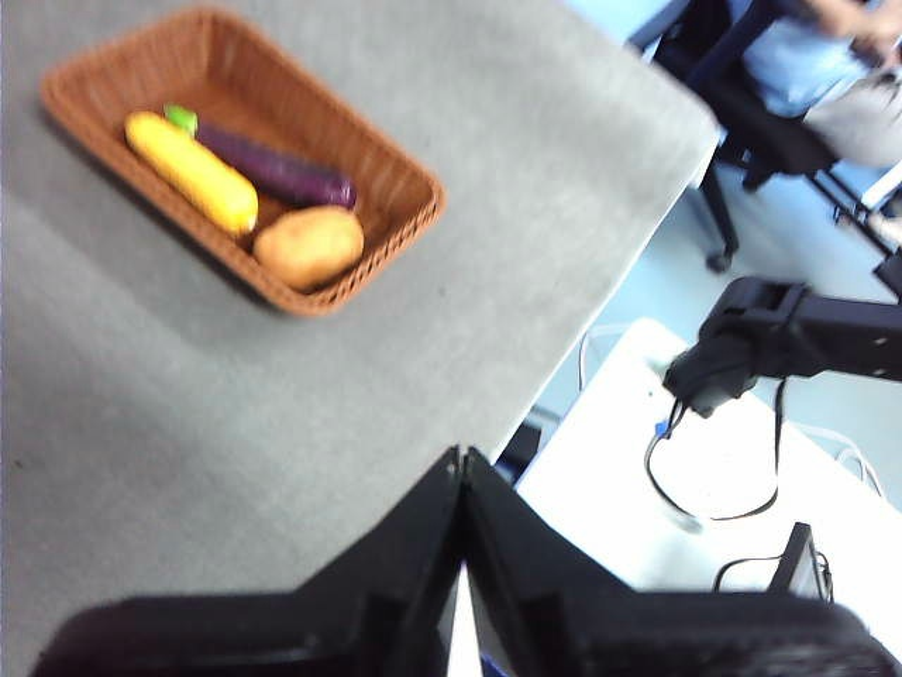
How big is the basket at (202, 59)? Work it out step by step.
Actual size ≈ 27.8 cm
Edges: (116, 41), (384, 267)
Size in the image = √((384 - 116)² + (267 - 41)²) = 351 px
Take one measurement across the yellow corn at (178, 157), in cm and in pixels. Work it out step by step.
Actual size ≈ 13.9 cm
Edges: (128, 116), (255, 221)
Size in the image = √((255 - 128)² + (221 - 116)²) = 165 px
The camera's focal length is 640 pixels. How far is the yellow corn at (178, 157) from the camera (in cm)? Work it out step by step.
Distance = focal length × actual size / size in the image = 640 × 13.9 / 165 = 53.9 cm
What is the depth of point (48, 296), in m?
0.478
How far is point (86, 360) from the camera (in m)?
0.467
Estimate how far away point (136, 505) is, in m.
0.436
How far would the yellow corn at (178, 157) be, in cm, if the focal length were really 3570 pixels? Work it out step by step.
Distance = focal length × actual size / size in the image = 3570 × 13.9 / 165 = 300.7 cm
